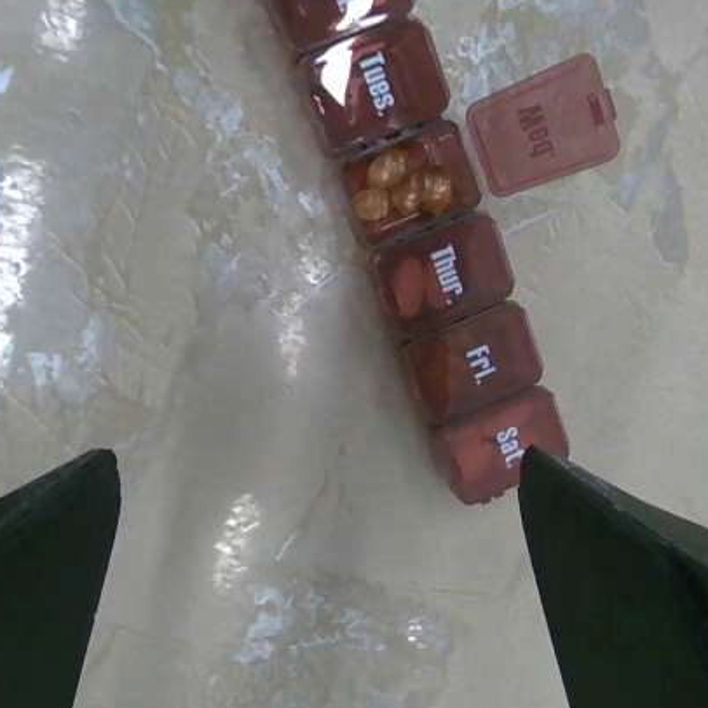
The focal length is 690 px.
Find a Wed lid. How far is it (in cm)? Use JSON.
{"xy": [544, 128], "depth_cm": 18.4}
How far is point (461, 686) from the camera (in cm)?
25.0
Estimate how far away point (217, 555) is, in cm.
22.8
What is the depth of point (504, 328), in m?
0.207
